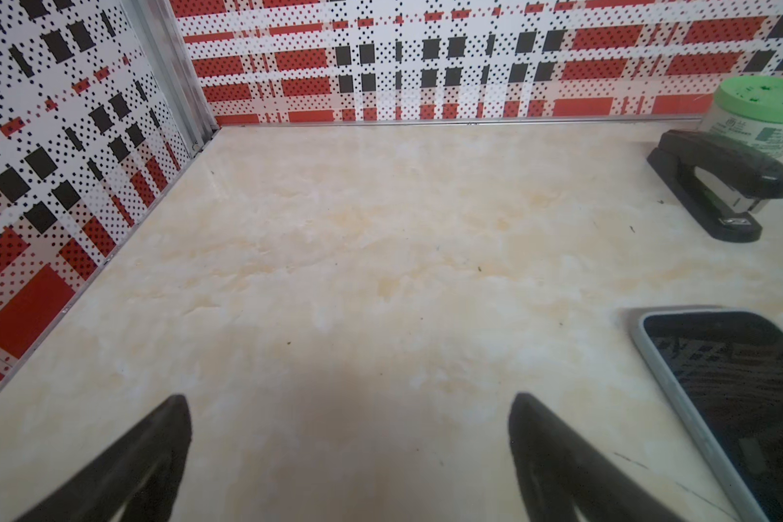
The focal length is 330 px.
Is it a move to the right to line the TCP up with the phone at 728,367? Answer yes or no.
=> yes
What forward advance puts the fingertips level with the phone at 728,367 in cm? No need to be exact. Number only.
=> 6
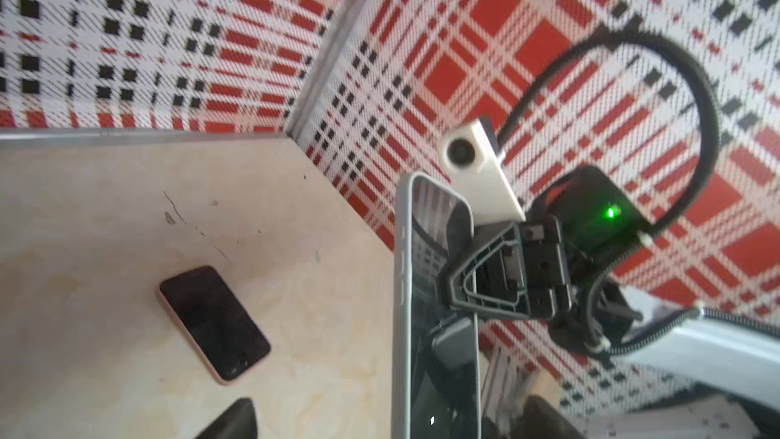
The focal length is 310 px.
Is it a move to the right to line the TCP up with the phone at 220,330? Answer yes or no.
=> no
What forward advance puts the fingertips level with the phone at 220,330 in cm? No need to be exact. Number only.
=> 24
